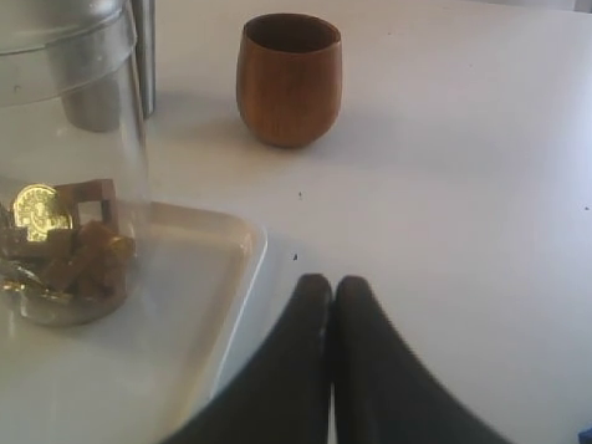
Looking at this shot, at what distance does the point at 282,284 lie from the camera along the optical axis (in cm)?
33.8

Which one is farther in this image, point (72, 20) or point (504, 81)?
point (504, 81)

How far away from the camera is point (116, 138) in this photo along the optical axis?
0.884 feet

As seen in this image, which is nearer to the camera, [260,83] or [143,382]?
[143,382]

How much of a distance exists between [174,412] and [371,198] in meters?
0.185

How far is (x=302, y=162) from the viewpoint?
0.428 m

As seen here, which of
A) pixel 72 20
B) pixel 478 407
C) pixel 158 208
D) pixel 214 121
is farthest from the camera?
pixel 214 121

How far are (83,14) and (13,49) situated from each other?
2.7cm

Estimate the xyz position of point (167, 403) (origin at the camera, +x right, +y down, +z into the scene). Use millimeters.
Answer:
(-56, 79, 281)

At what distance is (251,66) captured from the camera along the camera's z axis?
397mm

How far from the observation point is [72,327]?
1.025 ft

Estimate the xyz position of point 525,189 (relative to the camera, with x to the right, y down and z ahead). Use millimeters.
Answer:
(156, -22, 411)

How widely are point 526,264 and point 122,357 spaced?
0.225 m

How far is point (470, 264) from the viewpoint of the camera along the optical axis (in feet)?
1.160

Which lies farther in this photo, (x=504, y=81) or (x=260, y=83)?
(x=504, y=81)

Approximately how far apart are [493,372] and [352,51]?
36.6 centimetres

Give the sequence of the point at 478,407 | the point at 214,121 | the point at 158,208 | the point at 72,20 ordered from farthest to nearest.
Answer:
1. the point at 214,121
2. the point at 158,208
3. the point at 478,407
4. the point at 72,20

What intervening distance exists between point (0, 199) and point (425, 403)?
234 mm

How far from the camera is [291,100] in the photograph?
0.400 m

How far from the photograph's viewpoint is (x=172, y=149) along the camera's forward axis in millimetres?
434

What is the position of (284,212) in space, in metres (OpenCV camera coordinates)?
(-0.007, -0.006, 0.385)

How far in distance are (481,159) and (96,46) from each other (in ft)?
0.966

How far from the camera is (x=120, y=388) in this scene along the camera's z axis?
0.287 meters
